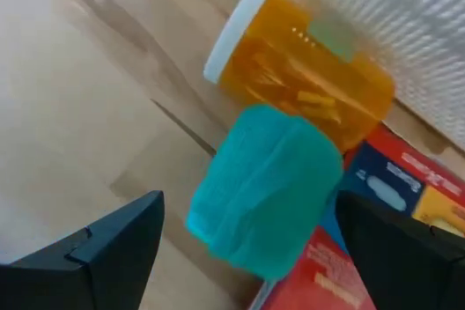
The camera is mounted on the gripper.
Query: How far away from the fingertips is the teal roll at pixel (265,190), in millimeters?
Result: Approximately 8 mm.
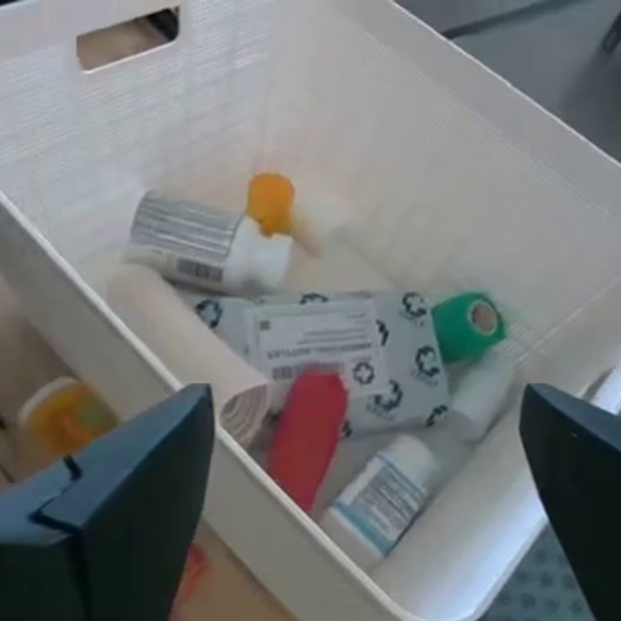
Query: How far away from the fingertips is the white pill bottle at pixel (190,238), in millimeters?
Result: Approximately 342 mm.
